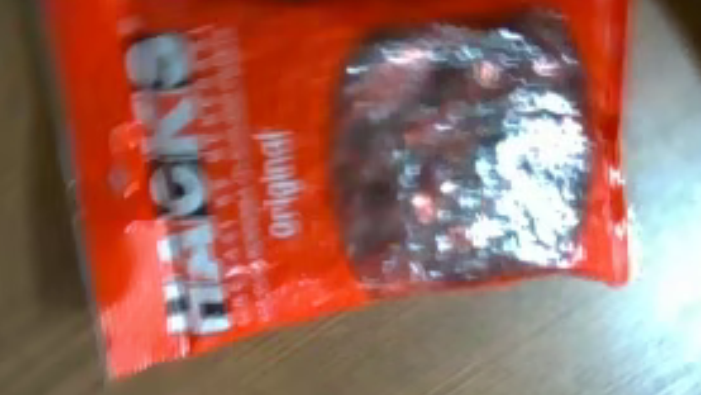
* **distance camera to the spot at pixel x=512, y=208:** 247 millimeters
* **distance camera to the spot at pixel x=26, y=183:** 247 millimeters
* **distance camera to the spot at pixel x=355, y=315:** 273 millimeters
* **distance camera to the spot at pixel x=671, y=338:** 294 millimeters
* **distance camera to the spot at pixel x=87, y=115:** 228 millimeters
* **distance camera to the spot at pixel x=638, y=226:** 282 millimeters
